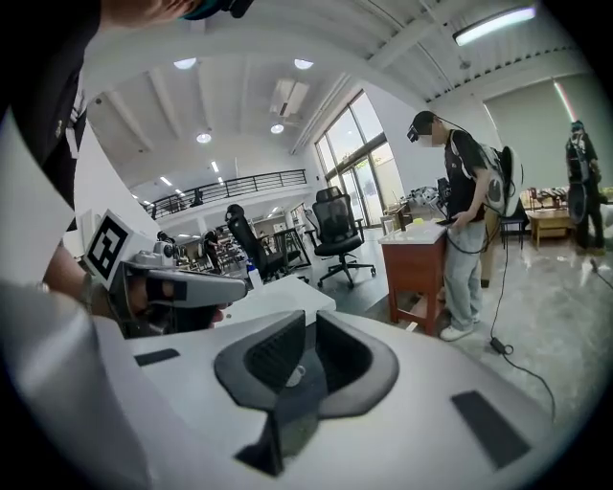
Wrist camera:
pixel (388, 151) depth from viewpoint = 10.5 feet
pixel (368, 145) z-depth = 11.8 feet
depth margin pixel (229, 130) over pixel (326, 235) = 9.3 feet
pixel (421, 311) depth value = 2.8 feet
